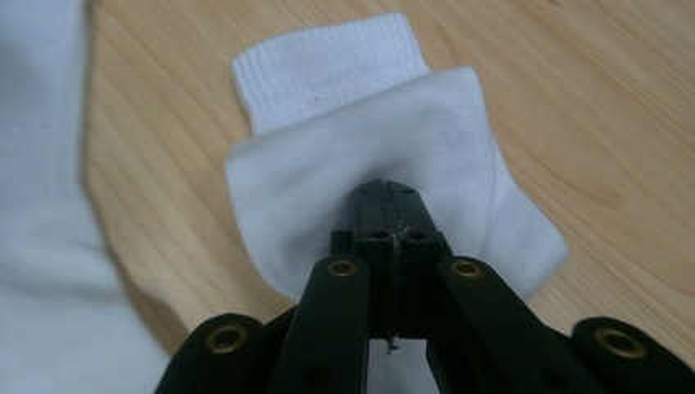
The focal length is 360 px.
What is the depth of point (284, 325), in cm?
6.8
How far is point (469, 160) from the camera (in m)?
0.120
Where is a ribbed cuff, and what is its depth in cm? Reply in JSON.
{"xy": [328, 69], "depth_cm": 11.6}
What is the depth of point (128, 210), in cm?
11.2
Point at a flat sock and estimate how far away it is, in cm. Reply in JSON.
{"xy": [41, 204], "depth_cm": 10.5}
